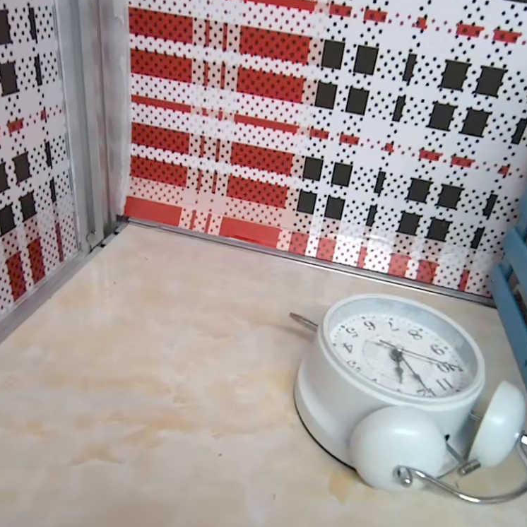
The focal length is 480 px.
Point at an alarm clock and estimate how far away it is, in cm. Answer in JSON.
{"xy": [391, 379], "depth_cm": 28.2}
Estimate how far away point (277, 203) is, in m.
0.520
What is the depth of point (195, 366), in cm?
33.8
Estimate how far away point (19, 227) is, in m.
0.434
